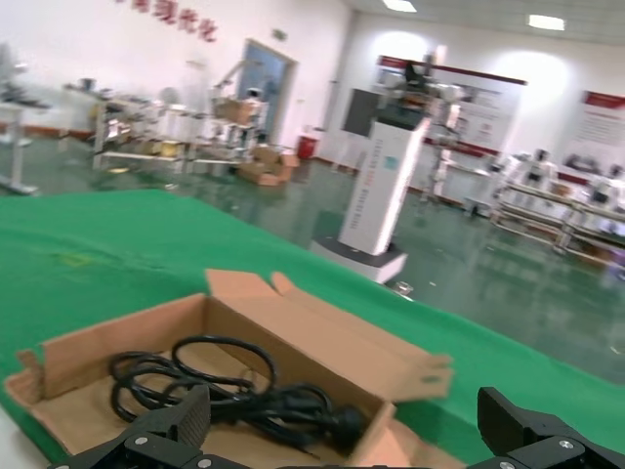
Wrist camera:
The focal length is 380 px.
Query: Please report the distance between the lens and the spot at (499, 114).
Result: around 5.83 metres
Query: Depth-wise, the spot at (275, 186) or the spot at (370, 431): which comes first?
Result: the spot at (370, 431)
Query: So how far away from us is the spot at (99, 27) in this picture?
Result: around 4.04 metres
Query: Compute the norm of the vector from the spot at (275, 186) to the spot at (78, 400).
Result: around 4.78 metres
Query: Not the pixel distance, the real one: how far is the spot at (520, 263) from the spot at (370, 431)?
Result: around 4.62 metres
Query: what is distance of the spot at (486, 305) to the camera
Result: around 2.97 metres
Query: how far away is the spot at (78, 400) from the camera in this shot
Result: around 0.32 metres
